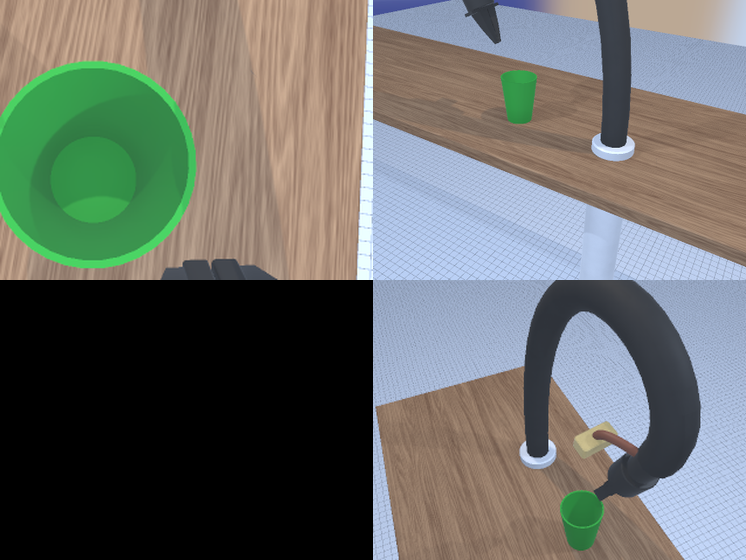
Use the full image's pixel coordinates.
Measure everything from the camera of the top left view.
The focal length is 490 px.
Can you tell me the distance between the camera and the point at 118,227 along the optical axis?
25.1 cm

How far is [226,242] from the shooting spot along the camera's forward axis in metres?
0.305

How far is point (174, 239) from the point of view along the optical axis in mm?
300

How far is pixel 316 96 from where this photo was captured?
33.0 cm

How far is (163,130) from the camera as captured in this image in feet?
0.730

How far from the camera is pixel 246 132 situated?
31.8 cm

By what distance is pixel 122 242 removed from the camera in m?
0.212
